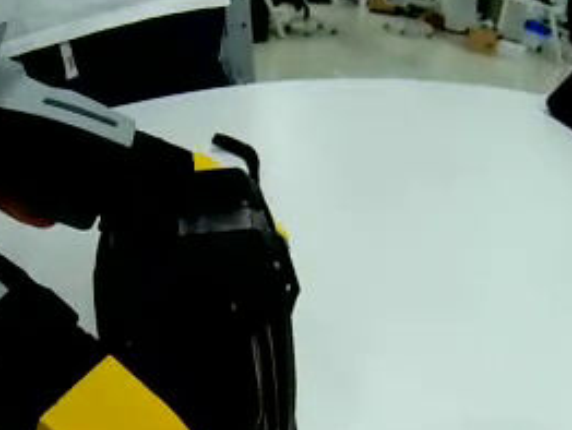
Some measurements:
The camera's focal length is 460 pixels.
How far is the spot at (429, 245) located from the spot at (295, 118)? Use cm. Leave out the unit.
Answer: 20
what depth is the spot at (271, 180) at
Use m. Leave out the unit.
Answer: 0.31
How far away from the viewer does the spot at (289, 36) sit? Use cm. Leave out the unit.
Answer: 368
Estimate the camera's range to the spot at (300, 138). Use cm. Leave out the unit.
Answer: 36
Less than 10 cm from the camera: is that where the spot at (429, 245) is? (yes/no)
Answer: no
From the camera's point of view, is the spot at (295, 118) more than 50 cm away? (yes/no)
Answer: no
